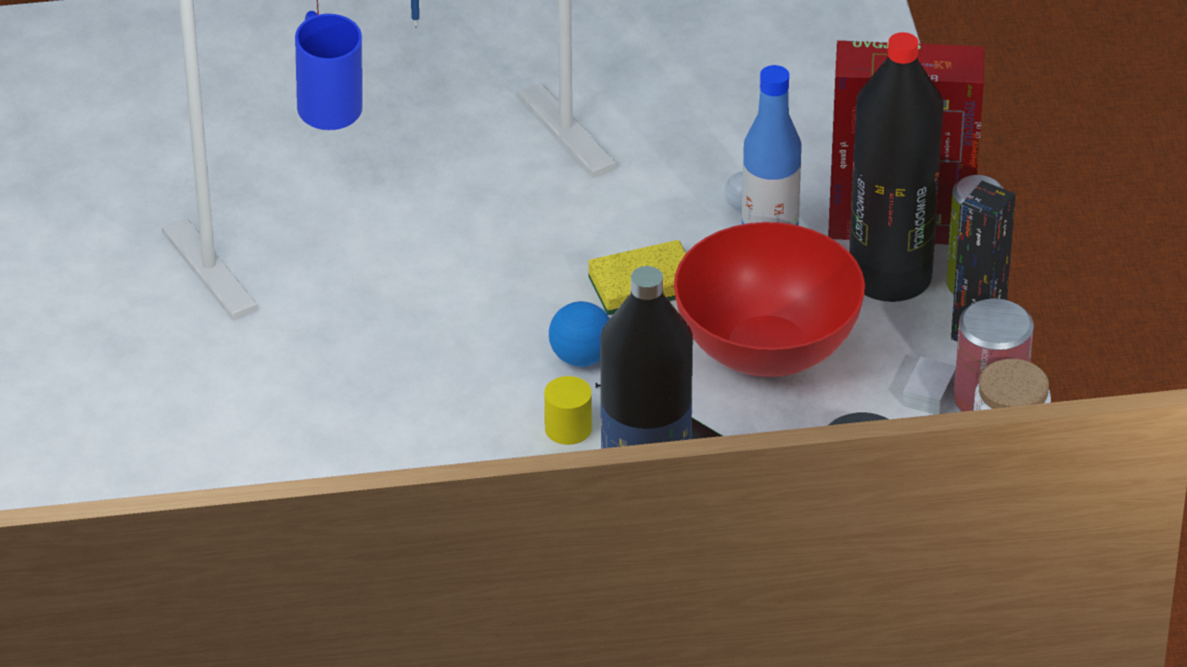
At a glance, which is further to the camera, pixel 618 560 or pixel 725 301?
pixel 725 301

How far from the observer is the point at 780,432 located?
370.5 cm

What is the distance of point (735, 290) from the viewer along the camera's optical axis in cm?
446.9

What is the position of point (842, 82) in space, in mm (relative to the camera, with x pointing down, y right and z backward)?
(-256, 254, -4412)

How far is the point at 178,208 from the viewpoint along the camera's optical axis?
4.599m

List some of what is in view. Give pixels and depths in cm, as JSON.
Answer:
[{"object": "mug", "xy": [328, 70], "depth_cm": 435.4}, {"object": "bottle", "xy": [896, 175], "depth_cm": 436.9}]

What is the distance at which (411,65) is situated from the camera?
4.775 meters

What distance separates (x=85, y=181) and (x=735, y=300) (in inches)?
28.45

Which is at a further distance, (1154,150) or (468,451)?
(1154,150)

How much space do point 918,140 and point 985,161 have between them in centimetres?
170.5

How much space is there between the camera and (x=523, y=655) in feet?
12.538

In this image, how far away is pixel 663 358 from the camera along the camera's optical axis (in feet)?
13.360

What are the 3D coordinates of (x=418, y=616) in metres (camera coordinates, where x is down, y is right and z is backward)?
(0.247, -0.152, -3.769)

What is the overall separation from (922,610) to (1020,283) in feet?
6.675

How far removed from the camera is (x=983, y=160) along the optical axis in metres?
6.033

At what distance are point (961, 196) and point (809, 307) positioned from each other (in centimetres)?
19.7

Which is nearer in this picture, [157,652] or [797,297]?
[157,652]

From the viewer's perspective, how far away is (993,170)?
601.7 cm
